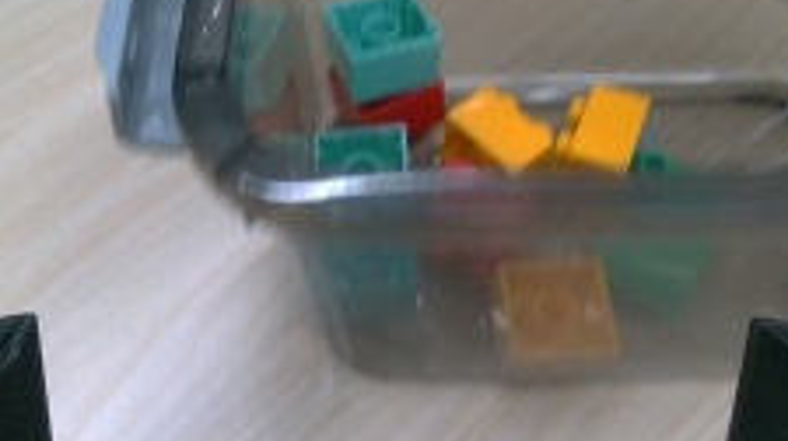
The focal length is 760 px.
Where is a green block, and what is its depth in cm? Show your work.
Position in the image: (383, 29)
Opposite edges: (335, 56), (436, 27)
Size in the image = √((436 - 335)² + (56 - 27)²) = 105 px
Actual size ≈ 3.5 cm
Depth = focal length × actual size / size in the image = 760 × 3.5 / 105 = 25.3 cm
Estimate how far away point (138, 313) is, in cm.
27.0
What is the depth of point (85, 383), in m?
0.259
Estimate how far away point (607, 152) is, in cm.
24.3
